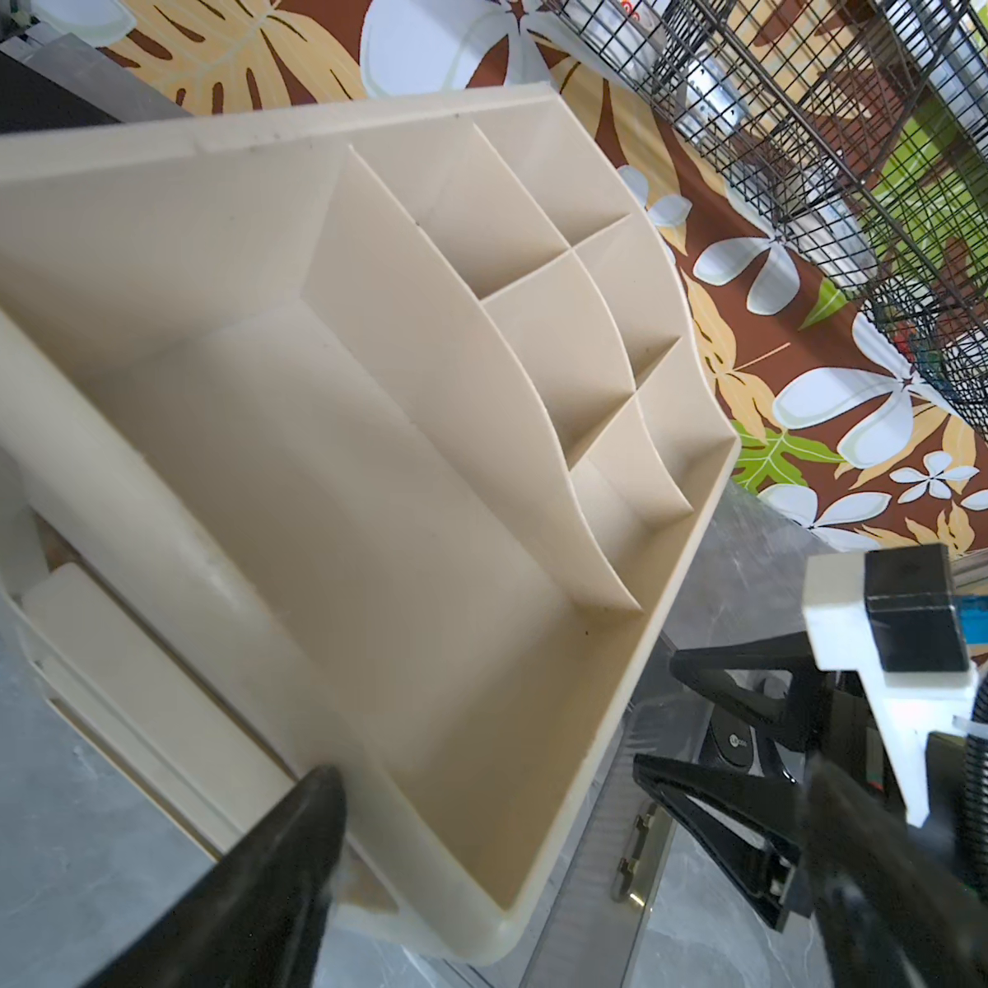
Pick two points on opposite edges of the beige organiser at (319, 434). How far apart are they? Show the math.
True size ≈ 17.1 cm
Edges: (191, 119), (531, 908)
Apparent size = √((531 - 191)² + (908 - 119)²) = 859 px
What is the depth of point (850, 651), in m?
0.19
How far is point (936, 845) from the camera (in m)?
0.20
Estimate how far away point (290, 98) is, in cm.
46.0
